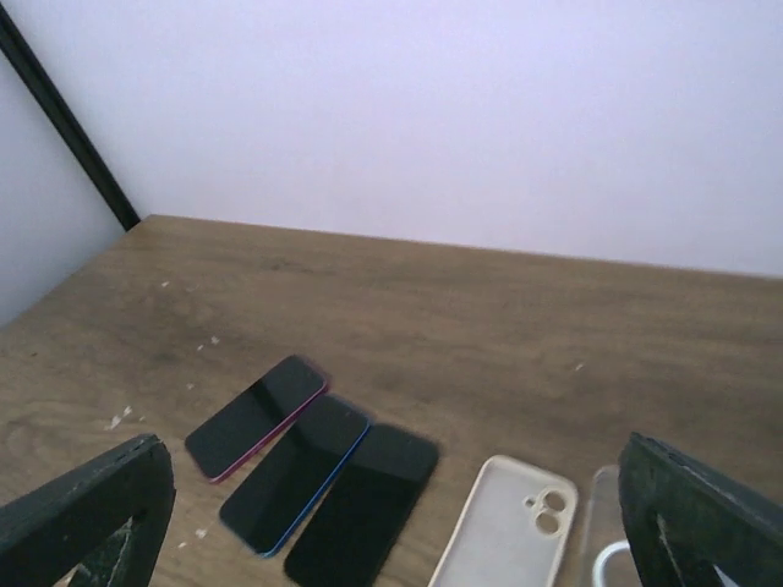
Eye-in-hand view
Q: Is the separation between the whitish phone case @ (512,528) and the tool tip below 800 mm?
A: Yes.
Q: Vertical misalignment, gripper frame, to the blue-edged phone: how much and which way in mm? Roughly is fine.
A: Jog 267 mm down.
Q: The blue-edged phone: how far in front of the fingers, along the direction the hand points in mm? Roughly is fine.
A: The blue-edged phone: 225 mm.
Q: Left or right: which way must the jaws travel to line up with the blue-edged phone?
A: I'm going with left.
